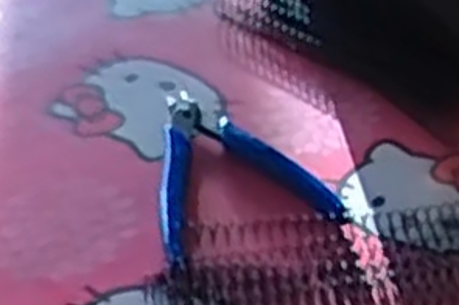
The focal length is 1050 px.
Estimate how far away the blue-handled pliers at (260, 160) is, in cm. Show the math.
Edges: (158, 203), (344, 204)
True size across the line of sight ≈ 9.3 cm
Size in the image = √((344 − 158)² + (204 − 203)²) = 186 px
Depth = focal length × true size / size in the image = 1050 × 9.3 / 186 = 52.5 cm
